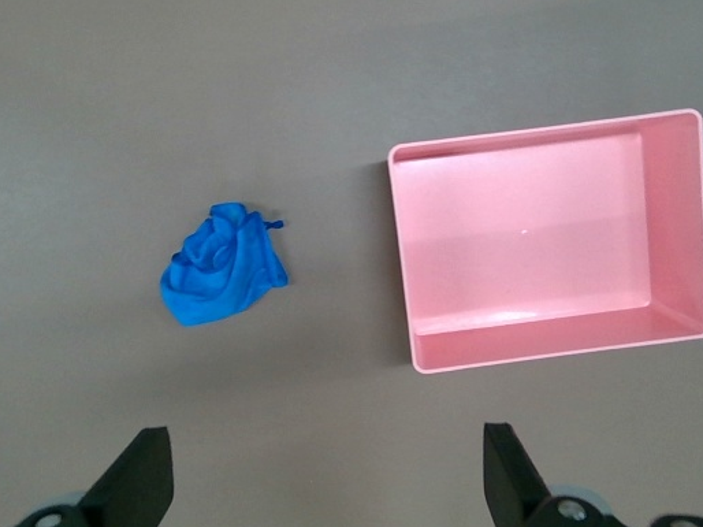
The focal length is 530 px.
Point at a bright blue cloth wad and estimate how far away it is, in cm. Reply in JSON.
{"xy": [227, 266], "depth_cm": 62.2}
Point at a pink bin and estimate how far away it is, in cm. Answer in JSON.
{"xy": [553, 240], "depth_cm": 63.3}
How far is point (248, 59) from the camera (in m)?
0.609
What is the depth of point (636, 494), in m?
0.676
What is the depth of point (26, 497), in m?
0.674
